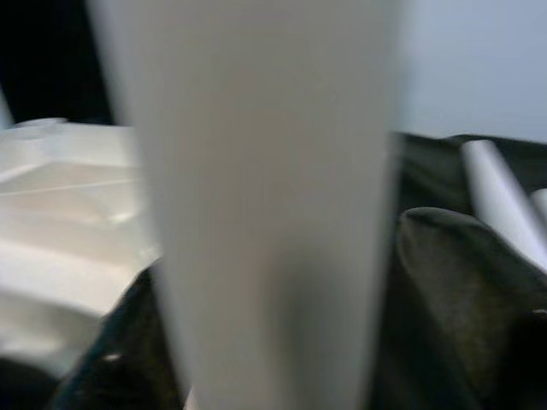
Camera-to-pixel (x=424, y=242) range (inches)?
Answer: Roughly 3.0 inches from the viewpoint.
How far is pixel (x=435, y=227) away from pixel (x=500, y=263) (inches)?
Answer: That's roughly 0.6 inches.
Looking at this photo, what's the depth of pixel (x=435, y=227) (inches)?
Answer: Pixel (x=435, y=227) sits about 2.9 inches away.
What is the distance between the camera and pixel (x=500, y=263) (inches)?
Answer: Depth: 2.4 inches.
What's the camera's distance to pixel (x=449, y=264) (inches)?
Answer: Estimated at 2.7 inches.
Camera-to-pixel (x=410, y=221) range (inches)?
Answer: Pixel (x=410, y=221) sits about 3.2 inches away.
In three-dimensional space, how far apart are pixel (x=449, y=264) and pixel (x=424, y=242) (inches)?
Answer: It's about 0.3 inches.
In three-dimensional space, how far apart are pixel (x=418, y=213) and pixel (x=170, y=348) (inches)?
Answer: roughly 2.4 inches
